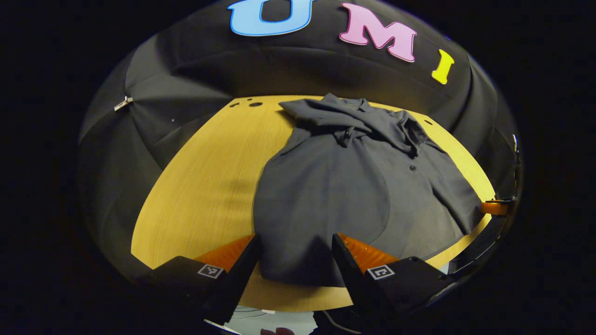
which of the spot at pixel (338, 188) and the spot at pixel (226, 215) does the camera see from farther away
1. the spot at pixel (338, 188)
2. the spot at pixel (226, 215)
1.
Are the camera and the spot at pixel (281, 133) separated by more than 49cm?
1. No
2. Yes
1.
Which is nearer to the camera, would you say: the spot at pixel (388, 203) or the spot at pixel (186, 85)?
1. the spot at pixel (186, 85)
2. the spot at pixel (388, 203)
2.
At what distance from the camera does the spot at pixel (379, 164) appear?
1. 24.1cm
2. 46.2cm
3. 170.4cm
4. 88.7cm
1.
Less than 20cm from the camera: is that where the spot at pixel (304, 132) is?
1. No
2. Yes
1.
